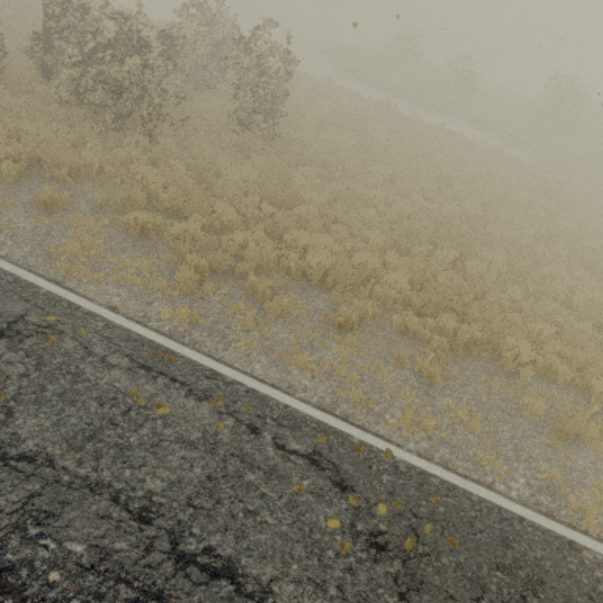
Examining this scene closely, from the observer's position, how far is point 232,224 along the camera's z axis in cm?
1086

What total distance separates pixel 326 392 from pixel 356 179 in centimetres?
863

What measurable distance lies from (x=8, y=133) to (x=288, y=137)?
285 inches

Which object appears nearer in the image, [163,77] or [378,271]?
[378,271]

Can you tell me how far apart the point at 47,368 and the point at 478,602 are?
18.3 feet

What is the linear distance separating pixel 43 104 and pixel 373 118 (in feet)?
39.1

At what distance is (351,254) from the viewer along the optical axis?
37.5 ft

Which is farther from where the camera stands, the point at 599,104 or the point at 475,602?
the point at 599,104

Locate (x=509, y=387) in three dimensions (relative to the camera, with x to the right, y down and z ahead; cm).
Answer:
(359, 148, 806)

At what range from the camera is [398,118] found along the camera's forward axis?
20984 mm

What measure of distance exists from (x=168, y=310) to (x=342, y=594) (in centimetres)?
502

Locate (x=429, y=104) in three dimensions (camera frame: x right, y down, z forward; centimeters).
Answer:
(745, -1110, 2847)

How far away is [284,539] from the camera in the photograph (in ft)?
16.4

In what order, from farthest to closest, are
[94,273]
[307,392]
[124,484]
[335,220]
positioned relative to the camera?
[335,220] > [94,273] > [307,392] > [124,484]

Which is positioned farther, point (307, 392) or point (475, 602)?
point (307, 392)

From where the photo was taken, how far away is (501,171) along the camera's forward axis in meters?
18.7

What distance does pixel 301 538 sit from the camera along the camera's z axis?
198 inches

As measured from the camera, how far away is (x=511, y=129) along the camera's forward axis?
26.7 meters

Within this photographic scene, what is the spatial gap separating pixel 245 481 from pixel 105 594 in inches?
64.4

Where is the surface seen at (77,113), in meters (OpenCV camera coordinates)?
(-5.30, -4.52, 13.62)

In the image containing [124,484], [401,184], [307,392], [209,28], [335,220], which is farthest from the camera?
[209,28]

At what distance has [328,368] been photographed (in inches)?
303

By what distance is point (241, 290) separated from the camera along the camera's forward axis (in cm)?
908
